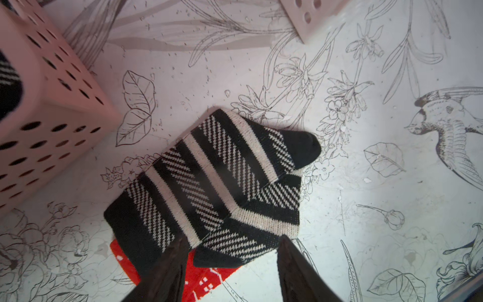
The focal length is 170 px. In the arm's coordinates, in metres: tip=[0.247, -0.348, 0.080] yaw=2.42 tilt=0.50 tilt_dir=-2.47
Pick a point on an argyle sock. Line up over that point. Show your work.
Argyle sock: at (234, 155)
Spot straight below the gripper: (228, 214)
Error right in the image ~ 0.006 m
Error up in the image ~ 0.046 m
Image right, in the arm's axes = (cos(yaw), sin(yaw)) = (cos(2.42), sin(2.42)) = (-0.751, 0.661)
Image up, in the arm's axes = (-sin(yaw), cos(yaw)) = (-0.661, -0.751)
Move = error right * image right + error up * image up = 0.006 * (-0.751, 0.661) + 0.046 * (-0.661, -0.751) = (-0.035, -0.031) m
New position = tip + move = (0.247, -0.348) + (-0.035, -0.031) = (0.212, -0.379) m
Length of the move = sqrt((-0.035)**2 + (-0.031)**2) = 0.047 m
Lined up before the move (within 0.02 m)? 0.047 >= 0.02, so no
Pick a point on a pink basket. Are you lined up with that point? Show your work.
Pink basket: at (64, 115)
Spot straight below the gripper: (228, 214)
Error right in the image ~ -0.094 m
Error up in the image ~ 0.069 m
Image right, in the arm's axes = (cos(yaw), sin(yaw)) = (cos(2.42), sin(2.42)) = (-0.751, 0.661)
Image up, in the arm's axes = (-sin(yaw), cos(yaw)) = (-0.661, -0.751)
Move = error right * image right + error up * image up = -0.094 * (-0.751, 0.661) + 0.069 * (-0.661, -0.751) = (0.025, -0.114) m
New position = tip + move = (0.247, -0.348) + (0.025, -0.114) = (0.272, -0.462) m
Length of the move = sqrt(0.025**2 + (-0.114)**2) = 0.117 m
Lined up (within 0.02 m)? 0.117 >= 0.02, so no
